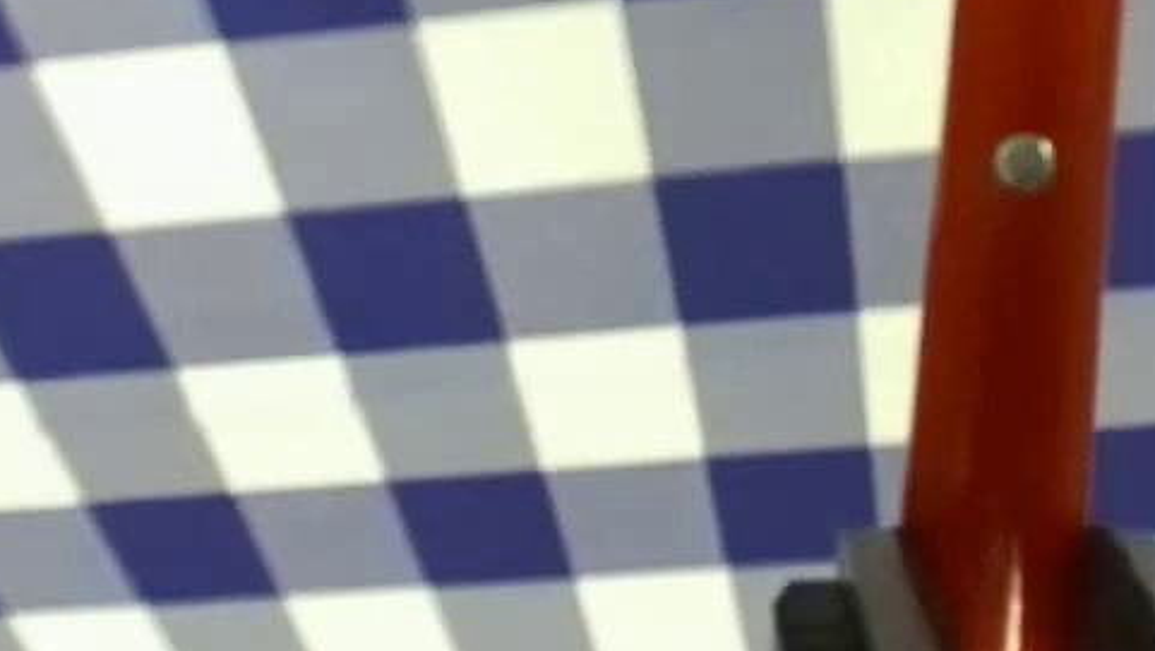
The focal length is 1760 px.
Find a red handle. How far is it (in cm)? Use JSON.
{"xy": [1019, 243], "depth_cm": 15.2}
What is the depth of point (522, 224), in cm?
38.6
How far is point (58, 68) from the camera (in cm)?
36.3
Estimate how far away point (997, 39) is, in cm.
14.9
